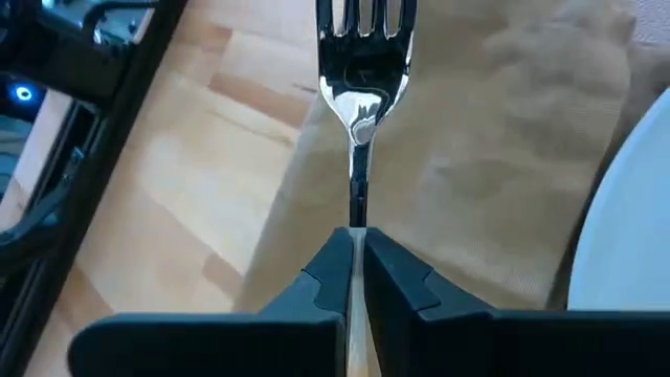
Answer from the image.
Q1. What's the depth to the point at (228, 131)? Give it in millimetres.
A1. Maybe 233 mm.

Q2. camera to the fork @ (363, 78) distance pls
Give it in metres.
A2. The fork @ (363, 78) sits about 0.094 m away.

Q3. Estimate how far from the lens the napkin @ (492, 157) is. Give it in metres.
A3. The depth is 0.148 m.

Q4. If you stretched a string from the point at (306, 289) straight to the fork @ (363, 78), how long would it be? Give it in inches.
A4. Straight line: 2.3 in.

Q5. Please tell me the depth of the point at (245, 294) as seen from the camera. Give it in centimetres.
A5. Depth: 20.1 cm.

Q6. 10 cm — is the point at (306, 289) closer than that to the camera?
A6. Yes.

